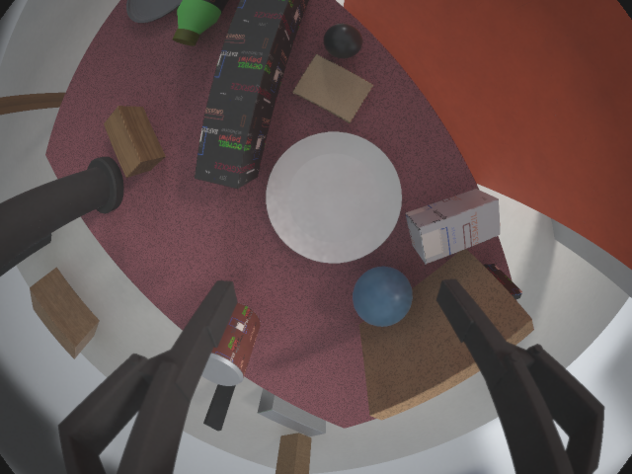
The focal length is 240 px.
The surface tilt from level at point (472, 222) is 0 degrees.
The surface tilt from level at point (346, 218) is 0 degrees.
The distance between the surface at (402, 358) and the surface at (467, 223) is 0.168 metres.
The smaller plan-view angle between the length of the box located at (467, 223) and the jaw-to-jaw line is 21 degrees.
